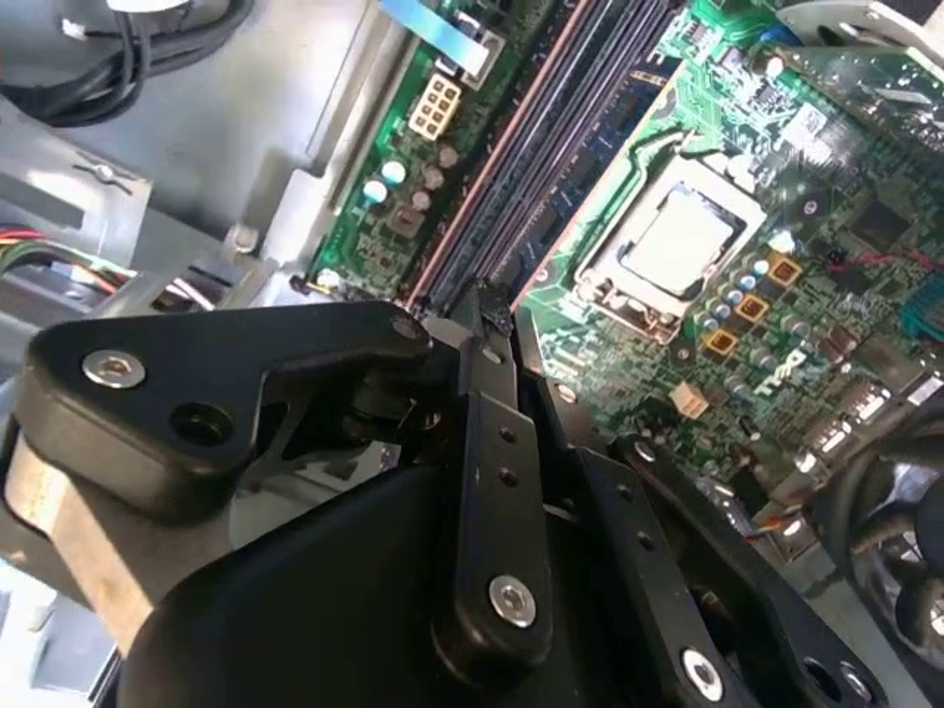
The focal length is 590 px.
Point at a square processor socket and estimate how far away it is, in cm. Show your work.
Location: (689, 221)
Edge pixels: (614, 316), (724, 177)
Apparent size = sqrt((724 - 614)^2 + (316 - 177)^2) = 177 px
Real size ≈ 6.6 cm
Depth = focal length * real size / apparent size = 590 * 6.6 / 177 = 22.0 cm
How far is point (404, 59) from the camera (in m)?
0.202
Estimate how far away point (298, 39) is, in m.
0.205
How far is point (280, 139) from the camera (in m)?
0.222
